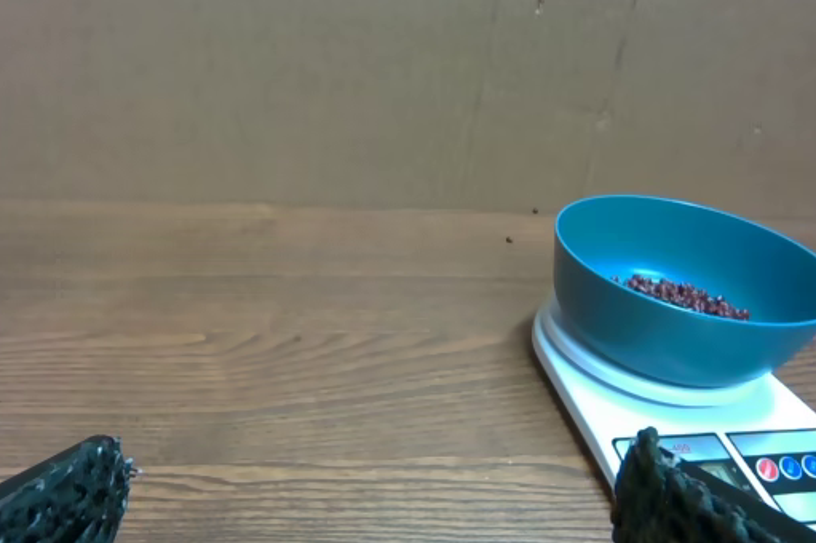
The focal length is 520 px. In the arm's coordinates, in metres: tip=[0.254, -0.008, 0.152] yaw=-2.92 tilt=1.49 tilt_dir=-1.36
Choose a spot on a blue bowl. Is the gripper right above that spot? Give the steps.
Blue bowl: at (697, 289)
Where the gripper would land: below the picture
Offset right in the picture ≈ 0.250 m
Offset up in the picture ≈ 0.272 m
Picture right, in the arm's axes = (cos(yaw), sin(yaw)) = (cos(-2.92), sin(-2.92)) = (-0.976, -0.220)
Picture up, in the arm's axes = (-sin(yaw), cos(yaw)) = (0.220, -0.976)
Move = offset right * picture right + offset up * picture up = 0.250 * (-0.976, -0.220) + 0.272 * (0.220, -0.976) = (-0.184, -0.320) m
Goal = tip + move = (0.254, -0.008) + (-0.184, -0.320) = (0.070, -0.328) m
Length of the move = sqrt((-0.184)^2 + (-0.320)^2) = 0.369 m
Lined up (within 0.02 m)? 0.369 >= 0.02, so no
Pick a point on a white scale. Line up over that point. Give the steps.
White scale: at (730, 449)
Where the gripper would land: below the picture
Offset right in the picture ≈ 0.213 m
Offset up in the picture ≈ 0.141 m
Picture right, in the arm's axes = (cos(yaw), sin(yaw)) = (cos(-2.92), sin(-2.92)) = (-0.976, -0.220)
Picture up, in the arm's axes = (-sin(yaw), cos(yaw)) = (0.220, -0.976)
Move = offset right * picture right + offset up * picture up = 0.213 * (-0.976, -0.220) + 0.141 * (0.220, -0.976) = (-0.177, -0.184) m
Goal = tip + move = (0.254, -0.008) + (-0.177, -0.184) = (0.077, -0.192) m
Length of the move = sqrt((-0.177)^2 + (-0.184)^2) = 0.255 m
Lined up to begin with (within 0.02 m)? 0.255 >= 0.02, so no
